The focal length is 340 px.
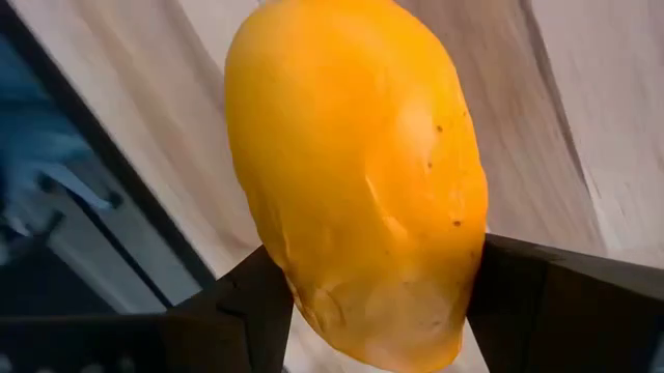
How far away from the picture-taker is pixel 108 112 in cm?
20.4

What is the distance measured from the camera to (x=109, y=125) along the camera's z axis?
8.23 inches

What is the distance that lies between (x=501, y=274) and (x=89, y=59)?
0.763 feet

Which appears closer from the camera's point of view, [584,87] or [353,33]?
[353,33]

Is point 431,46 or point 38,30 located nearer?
point 431,46

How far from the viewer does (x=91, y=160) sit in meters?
0.23

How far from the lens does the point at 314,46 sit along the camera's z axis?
0.06 meters

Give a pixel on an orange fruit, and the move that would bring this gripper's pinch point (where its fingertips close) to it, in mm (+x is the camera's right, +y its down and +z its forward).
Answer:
(353, 177), offset (-8, -20, -45)

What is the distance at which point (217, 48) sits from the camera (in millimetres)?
166

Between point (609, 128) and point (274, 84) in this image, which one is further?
point (609, 128)

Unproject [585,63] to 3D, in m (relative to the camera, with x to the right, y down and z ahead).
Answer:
(0.095, -0.048, 0.127)

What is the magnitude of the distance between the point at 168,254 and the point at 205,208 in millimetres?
63

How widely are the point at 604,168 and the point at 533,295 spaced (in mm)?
112

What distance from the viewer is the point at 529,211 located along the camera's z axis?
0.16 m

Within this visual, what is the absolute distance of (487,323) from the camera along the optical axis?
0.08 meters

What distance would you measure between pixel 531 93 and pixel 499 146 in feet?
0.08

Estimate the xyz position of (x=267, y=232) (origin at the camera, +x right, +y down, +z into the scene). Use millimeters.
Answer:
(-16, 10, 75)

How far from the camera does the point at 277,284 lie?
0.08m
